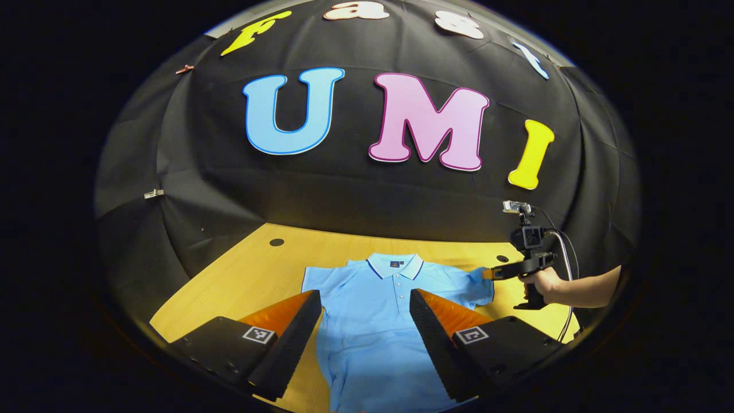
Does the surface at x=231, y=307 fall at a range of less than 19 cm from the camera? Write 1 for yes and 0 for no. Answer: 0
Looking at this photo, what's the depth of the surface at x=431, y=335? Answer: 8.6 cm
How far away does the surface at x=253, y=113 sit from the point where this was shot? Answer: 40.7 cm
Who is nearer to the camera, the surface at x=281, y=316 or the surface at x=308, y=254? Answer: The surface at x=281, y=316
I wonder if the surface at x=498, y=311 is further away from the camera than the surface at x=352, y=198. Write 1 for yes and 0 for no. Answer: 0
